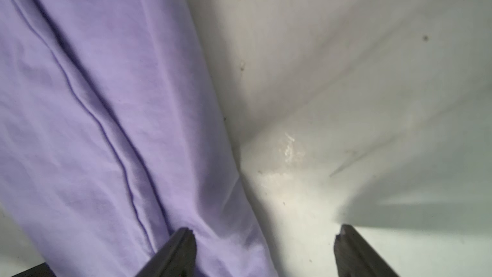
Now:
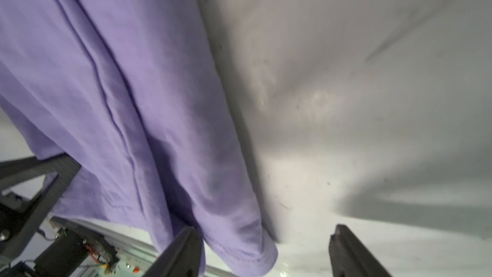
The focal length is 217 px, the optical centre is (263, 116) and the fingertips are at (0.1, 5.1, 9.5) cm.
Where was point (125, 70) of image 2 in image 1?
[152, 173]
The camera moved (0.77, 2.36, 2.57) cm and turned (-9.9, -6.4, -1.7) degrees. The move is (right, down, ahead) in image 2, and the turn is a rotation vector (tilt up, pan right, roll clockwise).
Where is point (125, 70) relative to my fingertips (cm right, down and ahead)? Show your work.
In image 1: (152, 173)
Lens distortion: small, but non-square pixels can throw off triangulation
Depth by eye ≈ 8.6 cm
Right of the camera = (x - centre x) * depth / focal length = (125 - 263) * 8.6 / 217 = -5.5 cm
Down from the camera = (y - centre y) * depth / focal length = (70 - 116) * 8.6 / 217 = -1.8 cm
Offset = (right, down, depth) - fingertips = (-5.5, -1.8, 8.6) - (0.1, 5.1, 9.5) = (-5.6, -6.9, -0.9) cm
Would closing now pinch that exact spot? no
